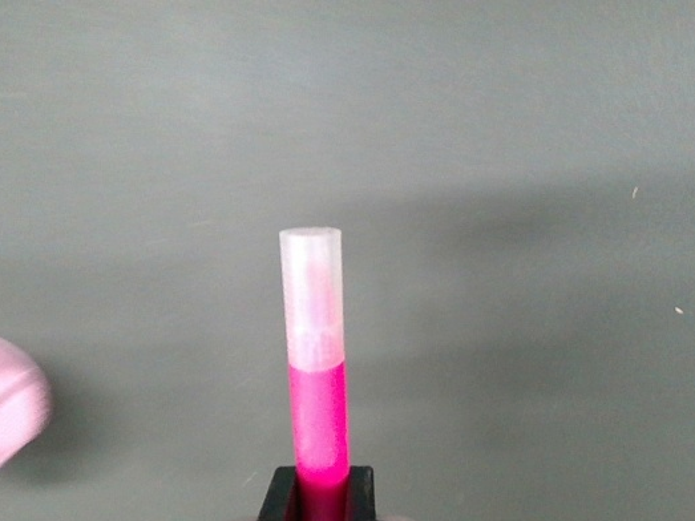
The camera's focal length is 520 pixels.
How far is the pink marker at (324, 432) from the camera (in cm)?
14.2
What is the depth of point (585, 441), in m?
0.31
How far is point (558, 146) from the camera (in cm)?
25.5
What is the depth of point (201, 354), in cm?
29.7
